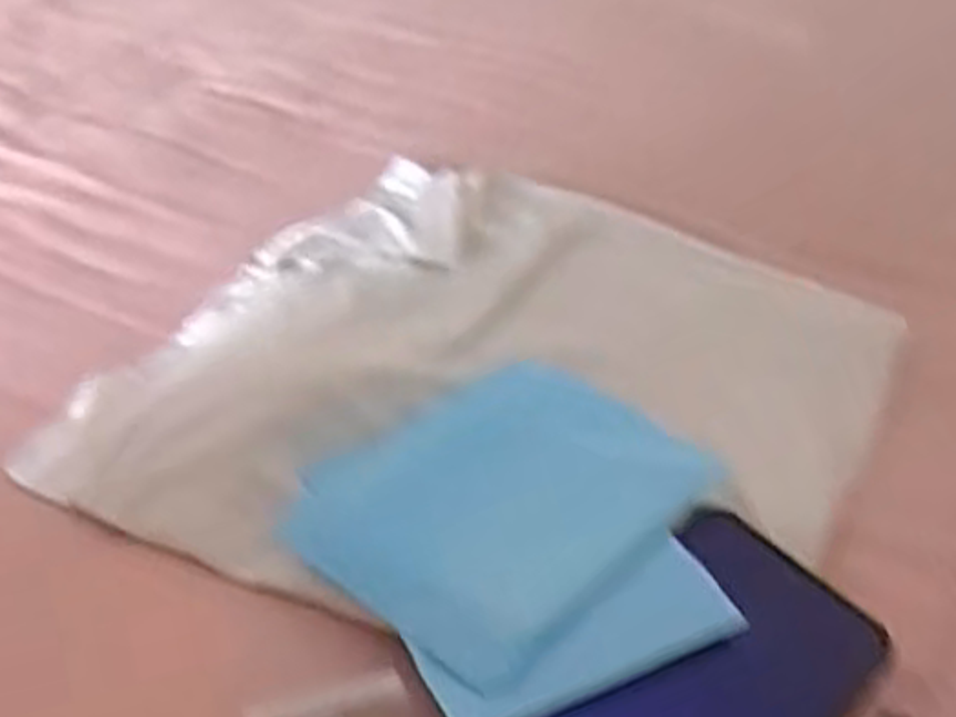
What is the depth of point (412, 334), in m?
0.46
